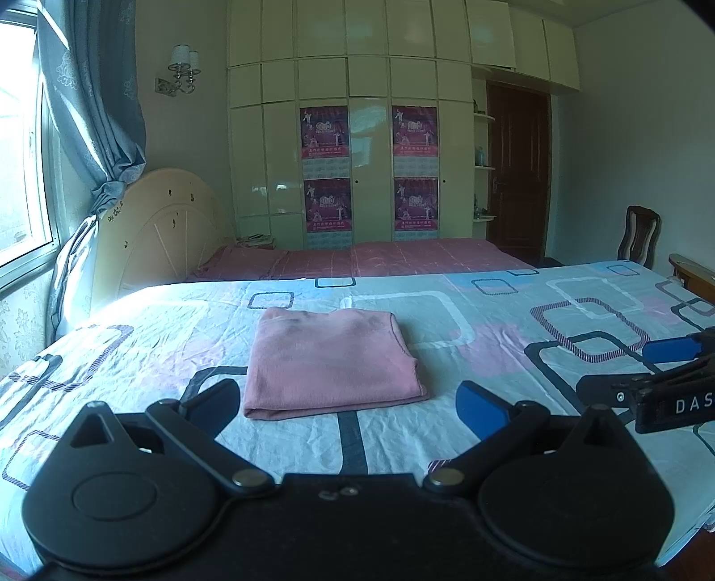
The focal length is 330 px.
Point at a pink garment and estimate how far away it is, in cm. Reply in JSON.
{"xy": [331, 362], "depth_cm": 46.9}
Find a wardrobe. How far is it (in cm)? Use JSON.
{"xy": [353, 134], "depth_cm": 246.2}
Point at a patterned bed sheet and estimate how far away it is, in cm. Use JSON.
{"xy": [492, 322], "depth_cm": 62.9}
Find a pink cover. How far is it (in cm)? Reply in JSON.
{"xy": [380, 259], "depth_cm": 184.2}
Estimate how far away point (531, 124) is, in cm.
281.5
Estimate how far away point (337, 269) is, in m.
1.897
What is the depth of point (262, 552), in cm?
4.1
